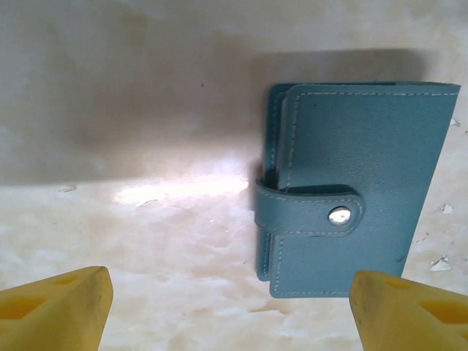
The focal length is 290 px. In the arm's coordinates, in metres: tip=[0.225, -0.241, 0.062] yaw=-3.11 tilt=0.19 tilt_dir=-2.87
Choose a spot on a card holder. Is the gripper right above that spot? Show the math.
Card holder: at (353, 149)
Where the gripper would land: (212, 208)
Error right in the image ≈ 0.054 m
Error up in the image ≈ 0.033 m
Image right, in the arm's axes = (cos(yaw), sin(yaw)) = (cos(-3.11), sin(-3.11)) = (-1.000, -0.032)
Image up, in the arm's axes = (-sin(yaw), cos(yaw)) = (0.032, -1.000)
Move = error right × image right + error up × image up = 0.054 × (-1.000, -0.032) + 0.033 × (0.032, -1.000) = (-0.053, -0.035) m
New position = tip + move = (0.225, -0.241) + (-0.053, -0.035) = (0.172, -0.276) m
Distance to move = √((-0.053)² + (-0.035)²) = 0.064 m
Lined up (within 0.02 m)? 0.064 ≥ 0.02, so no
